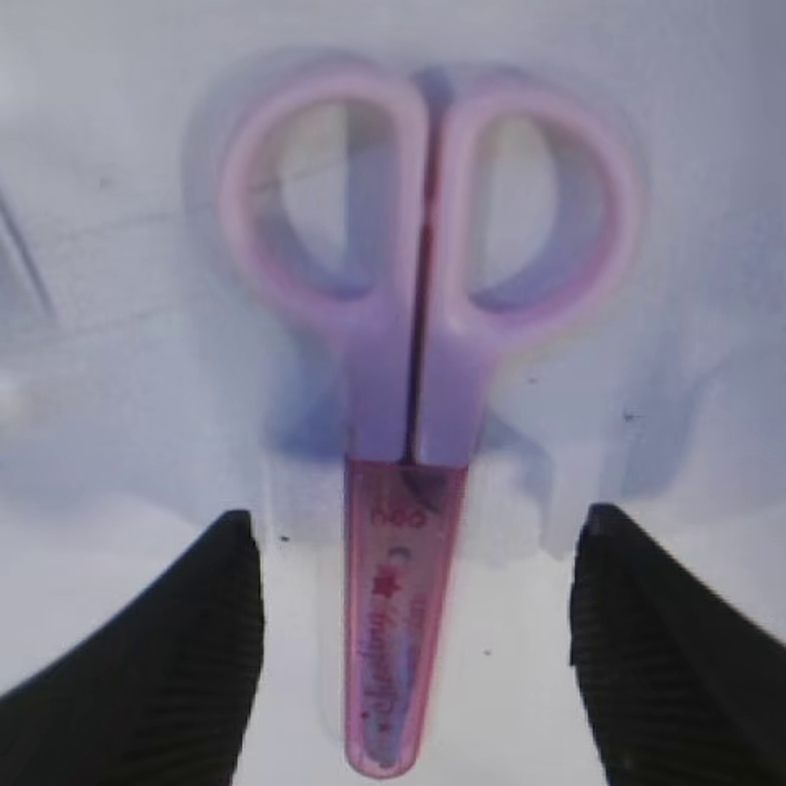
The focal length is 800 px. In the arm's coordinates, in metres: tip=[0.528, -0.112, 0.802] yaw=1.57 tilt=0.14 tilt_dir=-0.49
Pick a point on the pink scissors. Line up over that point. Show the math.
Pink scissors: pixel (418, 344)
Going straight down, the gripper lands at: (412, 527)
Gap right in the picture ≈ 0.000 m
Gap up in the picture ≈ 0.029 m
Picture right, in the arm's axes = (cos(yaw), sin(yaw)) = (cos(1.57), sin(1.57)) = (0.001, 1.000)
Picture up, in the arm's axes = (-sin(yaw), cos(yaw)) = (-1.000, 0.001)
Move = gap right * picture right + gap up * picture up = 0.000 * (0.001, 1.000) + 0.029 * (-1.000, 0.001) = (-0.029, 0.000) m
New position = tip + move = (0.528, -0.112) + (-0.029, 0.000) = (0.499, -0.112) m
Distance to move = sqrt((-0.029)^2 + 0.000^2) = 0.029 m
Lined up already (within 0.02 m)? 0.029 >= 0.02, so no
